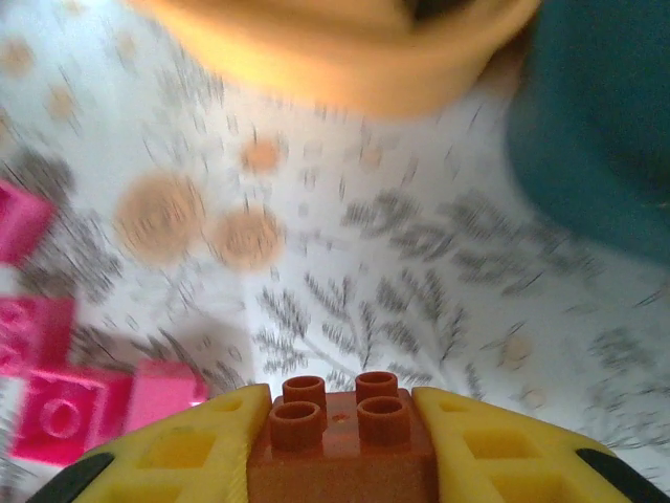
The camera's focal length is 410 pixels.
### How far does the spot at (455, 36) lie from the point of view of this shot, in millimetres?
about 114 millimeters

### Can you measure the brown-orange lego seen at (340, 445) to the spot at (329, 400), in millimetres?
about 24 millimeters

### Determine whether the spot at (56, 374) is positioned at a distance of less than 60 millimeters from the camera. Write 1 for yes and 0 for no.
0

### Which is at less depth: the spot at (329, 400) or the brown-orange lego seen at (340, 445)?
the brown-orange lego seen at (340, 445)

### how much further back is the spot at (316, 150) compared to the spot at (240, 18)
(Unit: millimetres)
about 61 millimeters

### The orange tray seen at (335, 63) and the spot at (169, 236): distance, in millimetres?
about 107 millimeters

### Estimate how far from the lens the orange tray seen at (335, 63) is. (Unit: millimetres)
about 122 millimeters

